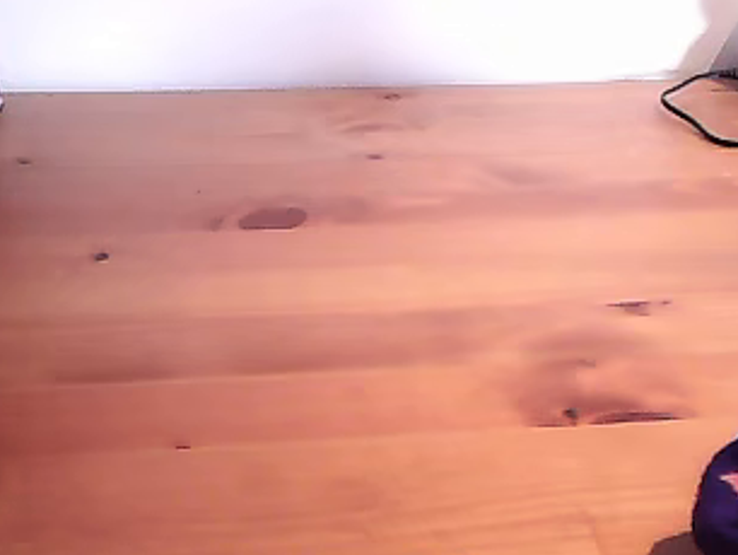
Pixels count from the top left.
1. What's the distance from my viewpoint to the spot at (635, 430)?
~39.7 cm.
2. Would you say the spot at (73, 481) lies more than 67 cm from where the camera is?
No.
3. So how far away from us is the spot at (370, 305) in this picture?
~48.5 cm.
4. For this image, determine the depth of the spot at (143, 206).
~58.0 cm.
